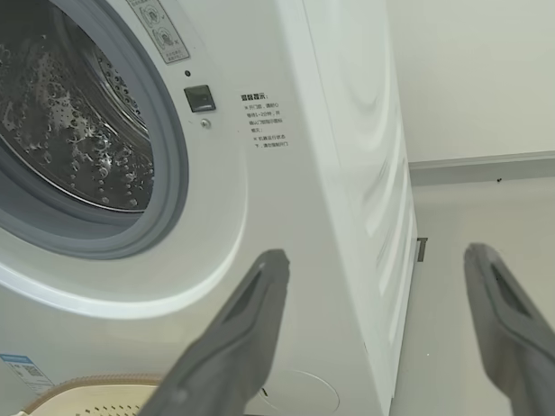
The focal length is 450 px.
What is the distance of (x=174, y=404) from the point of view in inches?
2.84

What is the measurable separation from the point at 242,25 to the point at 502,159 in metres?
0.791

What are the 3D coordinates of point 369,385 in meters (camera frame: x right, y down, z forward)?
(0.105, 0.206, 0.510)

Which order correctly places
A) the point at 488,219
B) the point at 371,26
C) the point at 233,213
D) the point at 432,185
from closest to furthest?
the point at 233,213, the point at 371,26, the point at 488,219, the point at 432,185

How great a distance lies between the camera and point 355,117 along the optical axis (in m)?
0.454

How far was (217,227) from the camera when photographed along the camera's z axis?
466mm

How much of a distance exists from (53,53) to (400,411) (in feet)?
2.376

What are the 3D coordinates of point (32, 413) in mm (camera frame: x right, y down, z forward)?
(-292, 251, 615)

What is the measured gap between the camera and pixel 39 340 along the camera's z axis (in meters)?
0.671

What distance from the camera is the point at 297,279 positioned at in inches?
17.60

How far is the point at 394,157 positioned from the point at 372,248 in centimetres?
18.4

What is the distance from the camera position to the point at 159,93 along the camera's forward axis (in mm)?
399

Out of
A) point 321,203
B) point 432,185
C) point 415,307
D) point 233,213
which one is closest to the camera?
point 321,203

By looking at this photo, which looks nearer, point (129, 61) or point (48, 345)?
point (129, 61)

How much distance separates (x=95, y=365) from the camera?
0.664 meters

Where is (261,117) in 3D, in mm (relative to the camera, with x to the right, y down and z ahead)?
(-11, -71, 360)

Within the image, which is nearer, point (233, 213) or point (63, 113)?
point (233, 213)

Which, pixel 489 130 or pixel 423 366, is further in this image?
pixel 489 130

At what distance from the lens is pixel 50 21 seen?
734mm

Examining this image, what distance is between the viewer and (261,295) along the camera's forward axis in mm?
93

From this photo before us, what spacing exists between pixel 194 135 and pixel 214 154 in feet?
0.076

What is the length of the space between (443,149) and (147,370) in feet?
2.307

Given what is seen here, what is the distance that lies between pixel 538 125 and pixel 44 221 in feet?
2.858
